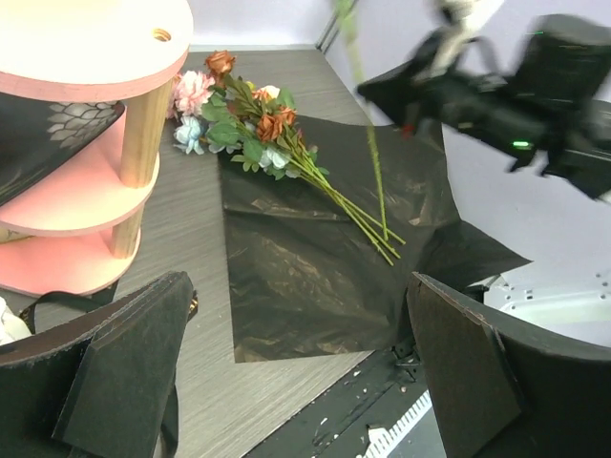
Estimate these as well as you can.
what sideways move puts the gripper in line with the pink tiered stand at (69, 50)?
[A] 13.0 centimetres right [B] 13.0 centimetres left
[B]
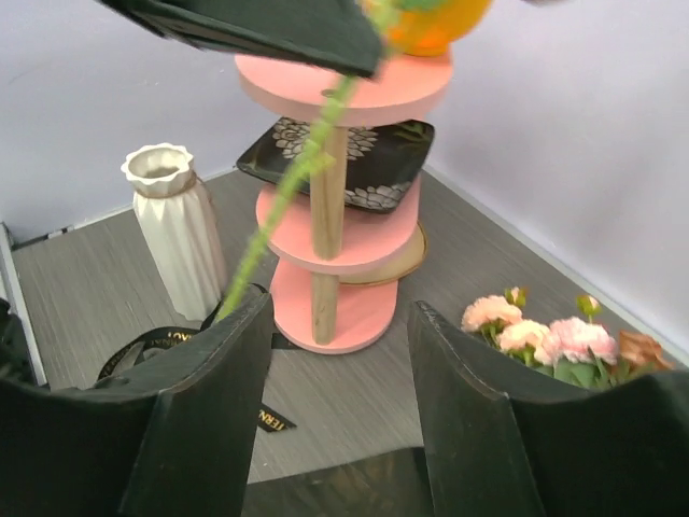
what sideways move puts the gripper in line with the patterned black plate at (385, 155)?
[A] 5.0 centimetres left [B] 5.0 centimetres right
[B]
